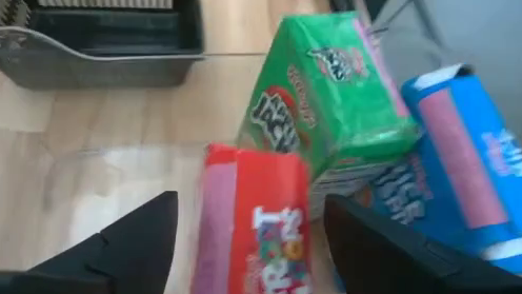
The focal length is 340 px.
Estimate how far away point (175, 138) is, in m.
0.263
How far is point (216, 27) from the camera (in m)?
0.325
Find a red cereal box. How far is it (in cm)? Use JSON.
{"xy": [253, 282], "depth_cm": 9.5}
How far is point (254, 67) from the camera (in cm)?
30.7
